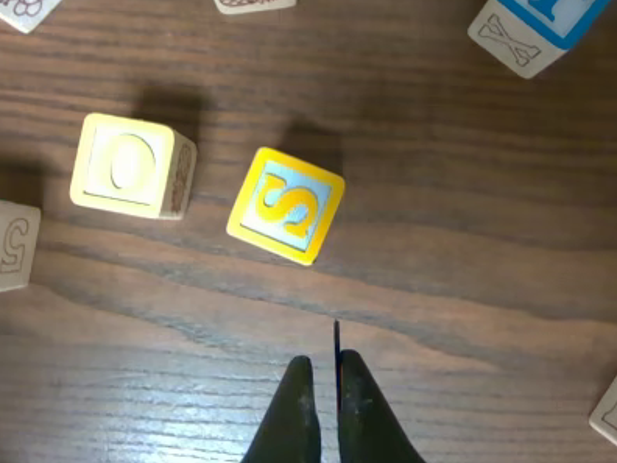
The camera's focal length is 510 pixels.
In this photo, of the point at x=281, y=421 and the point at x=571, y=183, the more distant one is the point at x=571, y=183.
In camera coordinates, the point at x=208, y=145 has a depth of 18.9 cm.
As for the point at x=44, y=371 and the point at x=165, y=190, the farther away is the point at x=44, y=371.
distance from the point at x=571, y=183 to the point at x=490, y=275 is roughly 4.6 cm
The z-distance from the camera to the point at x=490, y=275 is 18.7 cm.
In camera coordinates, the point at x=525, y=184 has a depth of 18.7 cm.
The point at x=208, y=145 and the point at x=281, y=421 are 13.6 cm apart.
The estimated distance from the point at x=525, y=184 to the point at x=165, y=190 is 12.9 cm.
